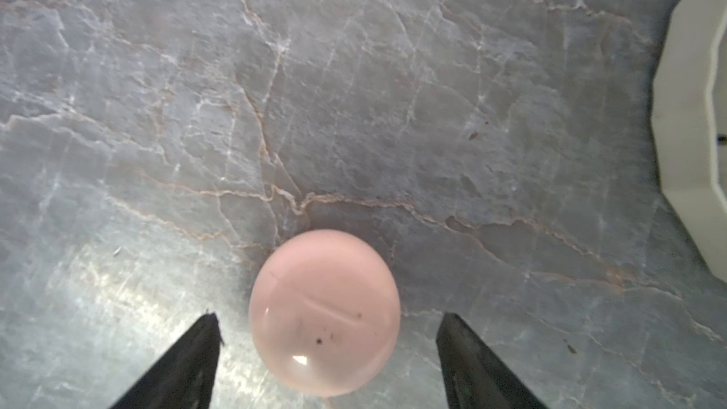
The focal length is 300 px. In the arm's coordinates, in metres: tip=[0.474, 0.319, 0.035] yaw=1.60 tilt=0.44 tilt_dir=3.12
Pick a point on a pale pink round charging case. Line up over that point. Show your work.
Pale pink round charging case: pixel (325, 312)
Where the gripper would land: (325, 331)
Gap right in the picture ≈ 0.000 m
Gap up in the picture ≈ 0.007 m
Picture right, in the arm's axes = (cos(yaw), sin(yaw)) = (cos(1.60), sin(1.60)) = (-0.029, 1.000)
Picture up, in the arm's axes = (-sin(yaw), cos(yaw)) = (-1.000, -0.029)
Move = gap right · picture right + gap up · picture up = 0.000 · (-0.029, 1.000) + 0.007 · (-1.000, -0.029) = (-0.007, 0.000) m
Target = tip + move = (0.474, 0.319) + (-0.007, 0.000) = (0.467, 0.319) m
Distance to move = √((-0.007)² + 0.000²) = 0.007 m
Lined up before the move (within 0.02 m)? 0.007 < 0.02, so yes
